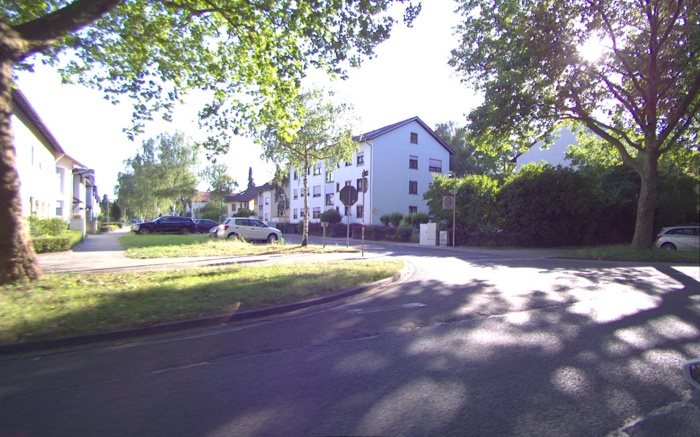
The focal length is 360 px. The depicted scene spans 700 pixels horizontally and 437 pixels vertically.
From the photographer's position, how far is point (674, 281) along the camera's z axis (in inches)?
376

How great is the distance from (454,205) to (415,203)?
17.2 m

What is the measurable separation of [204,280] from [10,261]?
2960 mm

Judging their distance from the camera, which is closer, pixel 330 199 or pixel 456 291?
pixel 456 291

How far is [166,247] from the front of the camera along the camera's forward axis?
1481 centimetres

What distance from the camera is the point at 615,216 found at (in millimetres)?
27434

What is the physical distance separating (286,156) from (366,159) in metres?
25.2

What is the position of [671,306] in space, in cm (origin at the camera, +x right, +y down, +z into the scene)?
(592, 153, 666)

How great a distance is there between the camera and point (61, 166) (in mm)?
31731

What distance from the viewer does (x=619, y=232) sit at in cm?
2728

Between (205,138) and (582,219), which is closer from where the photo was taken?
(205,138)

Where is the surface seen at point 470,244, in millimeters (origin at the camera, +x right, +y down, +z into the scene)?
(7234, 1385, 22104)

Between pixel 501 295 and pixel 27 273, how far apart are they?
8471 millimetres

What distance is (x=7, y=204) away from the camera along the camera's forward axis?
18.5 feet

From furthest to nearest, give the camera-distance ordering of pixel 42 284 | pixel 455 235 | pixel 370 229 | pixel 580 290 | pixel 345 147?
pixel 370 229 > pixel 455 235 > pixel 345 147 > pixel 580 290 > pixel 42 284

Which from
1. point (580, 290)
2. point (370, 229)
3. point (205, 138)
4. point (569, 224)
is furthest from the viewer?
point (370, 229)

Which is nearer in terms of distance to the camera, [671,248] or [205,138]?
[205,138]

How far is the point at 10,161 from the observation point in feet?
18.8

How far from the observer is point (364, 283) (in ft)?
24.6

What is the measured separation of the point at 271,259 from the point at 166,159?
150 ft

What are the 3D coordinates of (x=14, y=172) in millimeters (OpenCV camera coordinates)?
(-5551, -773, 5894)

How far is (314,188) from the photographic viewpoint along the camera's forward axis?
160 feet

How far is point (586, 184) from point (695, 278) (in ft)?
49.8
